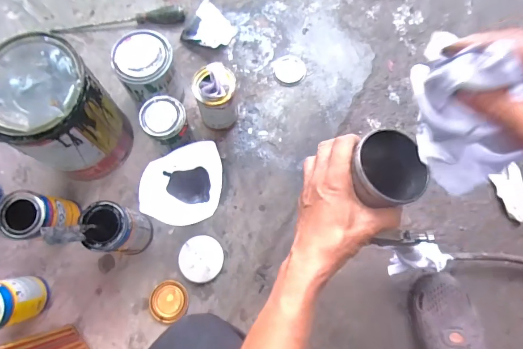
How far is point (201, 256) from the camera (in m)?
0.591
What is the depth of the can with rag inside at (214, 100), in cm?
61.8
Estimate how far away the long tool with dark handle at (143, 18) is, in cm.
74.2
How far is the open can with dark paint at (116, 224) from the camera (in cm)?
55.7
